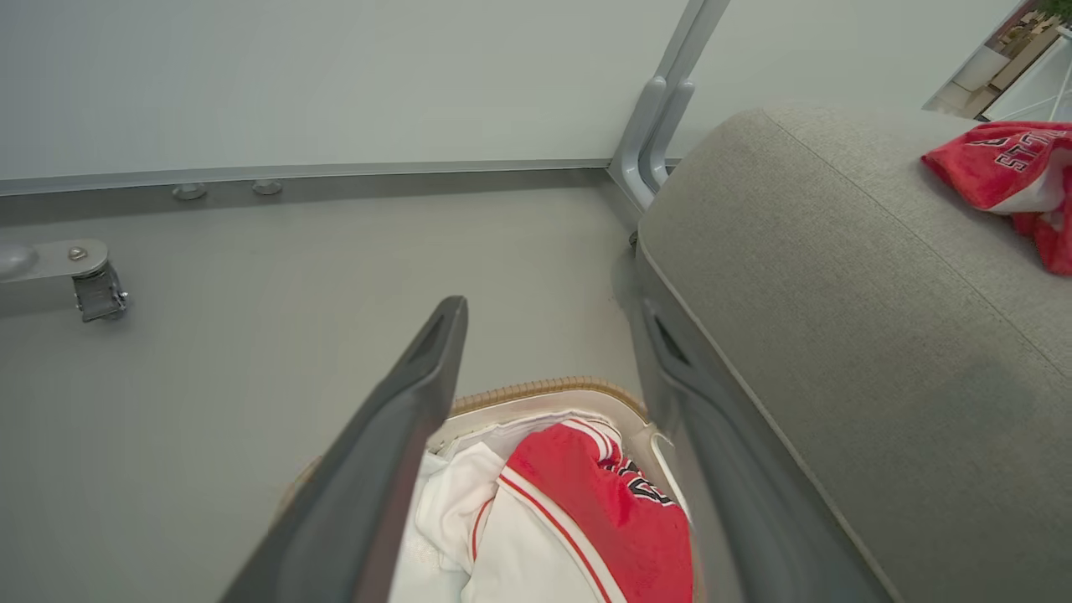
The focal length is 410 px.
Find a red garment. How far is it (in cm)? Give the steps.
Location: (571, 474)
Edges: (571, 552), (649, 483)
Size in the image = √((649 − 571)² + (552 − 483)²) = 104 px
Actual size ≈ 8.3 cm
Depth = focal length × actual size / size in the image = 410 × 8.3 / 104 = 32.7 cm
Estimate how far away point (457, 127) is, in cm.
63.2
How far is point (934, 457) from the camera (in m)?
0.323
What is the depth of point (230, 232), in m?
0.570
